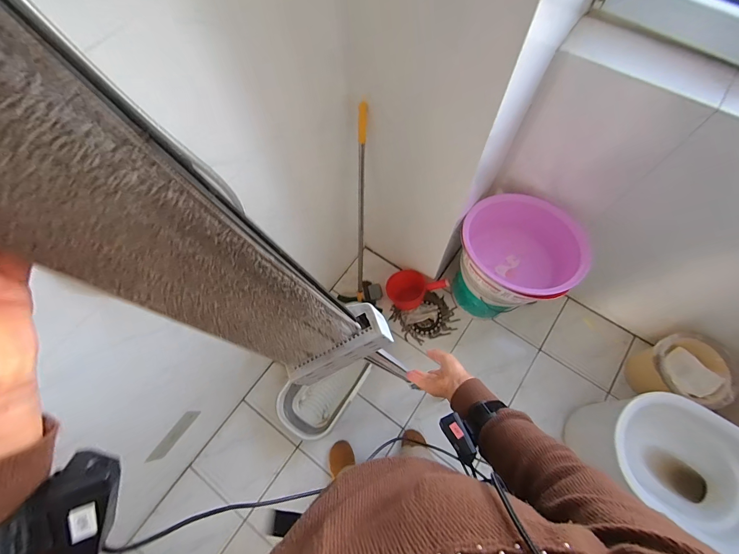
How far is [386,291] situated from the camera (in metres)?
1.52

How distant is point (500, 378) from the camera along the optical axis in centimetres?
141.3

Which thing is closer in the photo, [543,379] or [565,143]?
[565,143]

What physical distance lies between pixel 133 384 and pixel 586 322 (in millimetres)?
1769

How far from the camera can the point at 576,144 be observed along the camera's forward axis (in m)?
1.01

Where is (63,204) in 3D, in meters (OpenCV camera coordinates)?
(-0.169, -0.040, 0.184)

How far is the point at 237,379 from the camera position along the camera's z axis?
4.521 feet

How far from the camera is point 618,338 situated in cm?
144.9

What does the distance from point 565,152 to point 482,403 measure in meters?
0.91

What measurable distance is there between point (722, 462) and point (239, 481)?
1627mm

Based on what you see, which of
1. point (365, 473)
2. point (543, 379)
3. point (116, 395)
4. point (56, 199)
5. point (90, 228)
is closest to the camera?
point (56, 199)

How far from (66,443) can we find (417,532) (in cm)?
103.5

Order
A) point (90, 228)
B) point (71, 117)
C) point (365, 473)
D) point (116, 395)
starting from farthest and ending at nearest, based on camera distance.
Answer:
1. point (116, 395)
2. point (365, 473)
3. point (90, 228)
4. point (71, 117)

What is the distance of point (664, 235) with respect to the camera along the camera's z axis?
1094mm

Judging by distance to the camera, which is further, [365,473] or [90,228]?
[365,473]

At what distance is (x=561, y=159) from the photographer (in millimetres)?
1086

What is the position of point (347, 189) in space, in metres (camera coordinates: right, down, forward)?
(-0.085, -0.332, 1.261)

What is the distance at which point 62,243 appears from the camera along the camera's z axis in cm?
20.3

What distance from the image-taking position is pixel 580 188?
3.781ft

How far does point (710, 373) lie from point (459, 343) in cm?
89.4

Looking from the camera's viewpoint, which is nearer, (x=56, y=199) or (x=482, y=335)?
(x=56, y=199)

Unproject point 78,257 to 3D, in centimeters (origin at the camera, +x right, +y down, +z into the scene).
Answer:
(-18.7, -1.3, 21.4)

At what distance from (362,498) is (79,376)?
933mm
